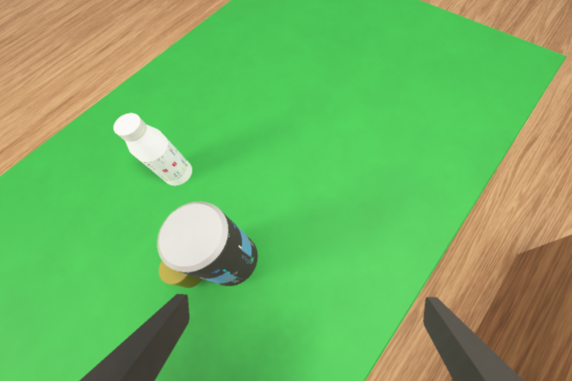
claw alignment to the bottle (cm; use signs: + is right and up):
[-19, 3]
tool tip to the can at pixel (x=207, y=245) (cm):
18
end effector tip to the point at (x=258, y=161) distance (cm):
34
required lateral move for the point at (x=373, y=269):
right
